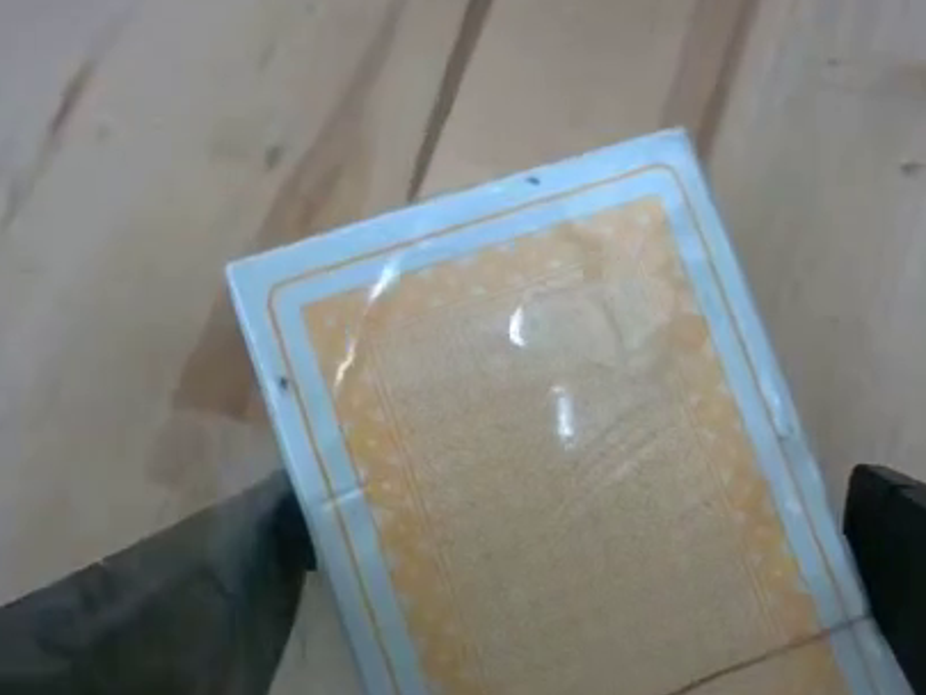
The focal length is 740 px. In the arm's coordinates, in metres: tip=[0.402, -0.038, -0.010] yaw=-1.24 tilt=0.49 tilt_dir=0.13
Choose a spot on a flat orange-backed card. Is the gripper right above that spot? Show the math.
Flat orange-backed card: at (556, 453)
Spot straight below the gripper: (585, 498)
Error right in the image ≈ -0.007 m
Error up in the image ≈ 0.007 m
Image right, in the arm's axes = (cos(yaw), sin(yaw)) = (cos(-1.24), sin(-1.24)) = (0.325, -0.946)
Image up, in the arm's axes = (-sin(yaw), cos(yaw)) = (0.946, 0.325)
Move = error right × image right + error up × image up = -0.007 × (0.325, -0.946) + 0.007 × (0.946, 0.325) = (0.004, 0.009) m
Target = tip + move = (0.402, -0.038) + (0.004, 0.009) = (0.406, -0.029) m
Distance to move = √(0.004² + 0.009²) = 0.010 m
Lined up (within 0.02 m)? 0.010 < 0.02, so yes
